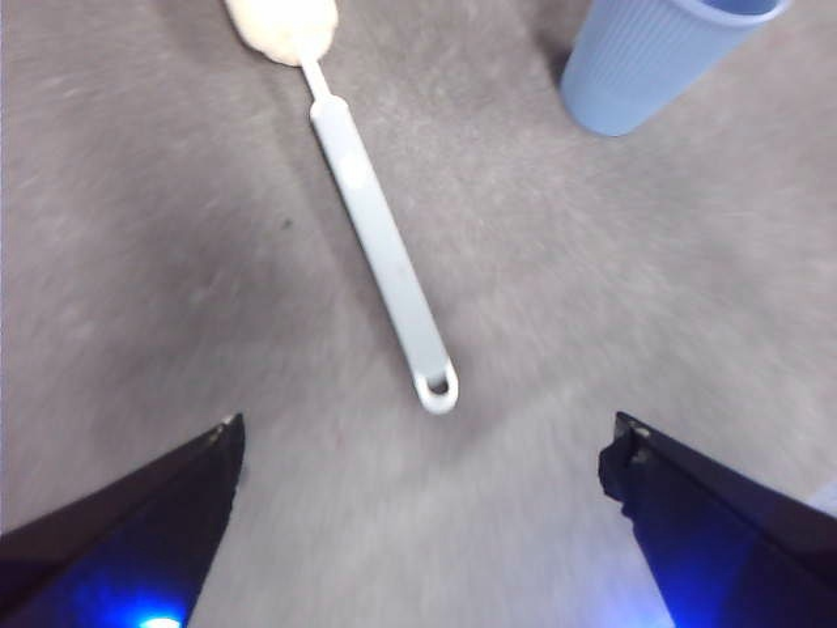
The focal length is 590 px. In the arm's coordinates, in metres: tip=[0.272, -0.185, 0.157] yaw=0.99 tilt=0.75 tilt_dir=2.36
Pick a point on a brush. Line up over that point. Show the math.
Brush: pixel (373, 236)
Where the gripper would land: (369, 492)
Gap right in the picture: about -0.005 m
Gap up in the picture: about 0.120 m
Picture right, in the arm's axes = (cos(yaw), sin(yaw)) = (cos(0.99), sin(0.99)) = (0.549, 0.836)
Picture up, in the arm's axes = (-sin(yaw), cos(yaw)) = (-0.836, 0.549)
Move = gap right * picture right + gap up * picture up = -0.005 * (0.549, 0.836) + 0.120 * (-0.836, 0.549) = (-0.103, 0.062) m
Goal = tip + move = (0.272, -0.185) + (-0.103, 0.062) = (0.169, -0.123) m
Length of the move = sqrt((-0.103)^2 + 0.062^2) = 0.120 m
Lined up already (within 0.02 m)? 0.120 >= 0.02, so no
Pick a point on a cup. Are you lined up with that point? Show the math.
Cup: pixel (654, 59)
Where the gripper would land: (369, 492)
Gap right in the picture: about 0.126 m
Gap up in the picture: about 0.201 m
Picture right, in the arm's axes = (cos(yaw), sin(yaw)) = (cos(0.99), sin(0.99)) = (0.549, 0.836)
Picture up, in the arm's axes = (-sin(yaw), cos(yaw)) = (-0.836, 0.549)
Move = gap right * picture right + gap up * picture up = 0.126 * (0.549, 0.836) + 0.201 * (-0.836, 0.549) = (-0.099, 0.216) m
Goal = tip + move = (0.272, -0.185) + (-0.099, 0.216) = (0.173, 0.031) m
Length of the move = sqrt((-0.099)^2 + 0.216^2) = 0.238 m
Lined up (within 0.02 m)? 0.238 >= 0.02, so no
